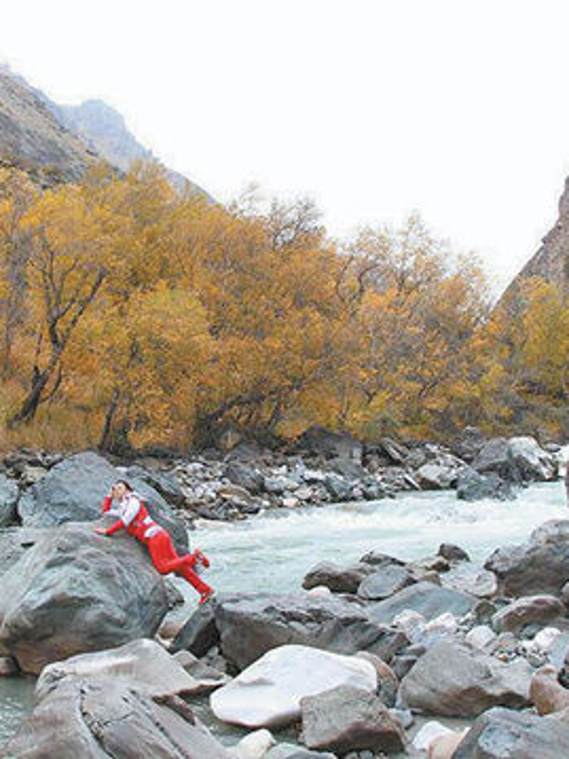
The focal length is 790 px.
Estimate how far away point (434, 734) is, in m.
6.508
